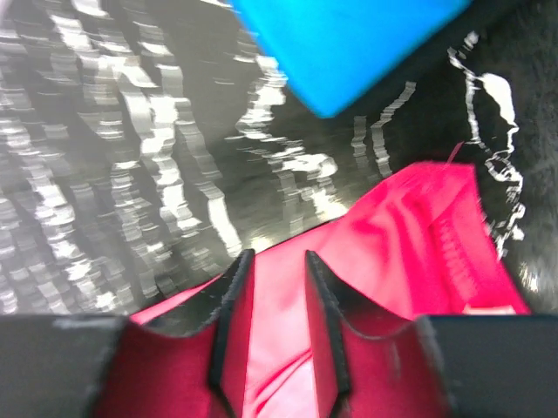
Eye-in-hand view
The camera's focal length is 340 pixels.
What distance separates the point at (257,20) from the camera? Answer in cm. 15.2 cm
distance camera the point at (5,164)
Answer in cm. 40.3 cm
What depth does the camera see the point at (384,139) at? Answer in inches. 7.4 in
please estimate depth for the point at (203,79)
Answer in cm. 23.3 cm
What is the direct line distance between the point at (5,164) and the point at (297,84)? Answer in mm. 415 mm
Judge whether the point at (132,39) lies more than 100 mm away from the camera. yes
